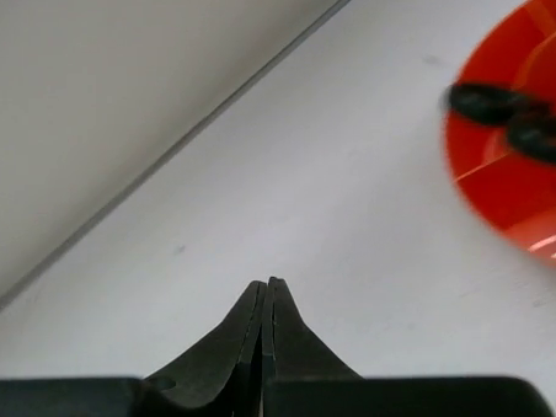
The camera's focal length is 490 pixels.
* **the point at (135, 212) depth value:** 605 mm
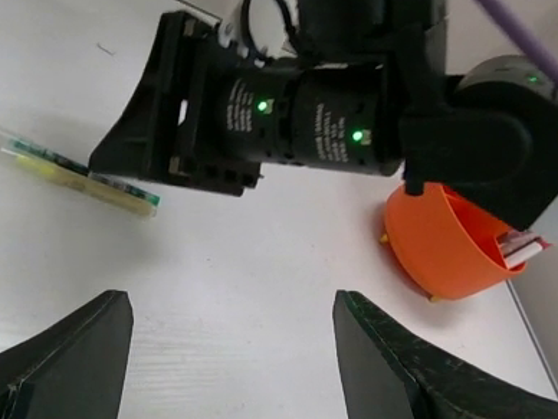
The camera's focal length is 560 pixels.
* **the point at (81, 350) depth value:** 104 mm
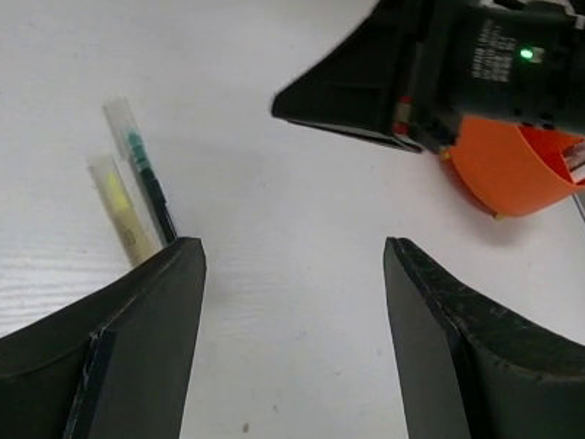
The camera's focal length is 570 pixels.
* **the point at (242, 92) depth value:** 475 mm
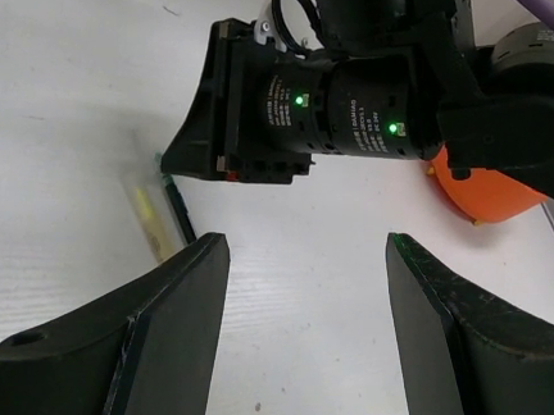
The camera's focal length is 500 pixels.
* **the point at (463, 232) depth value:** 592 mm
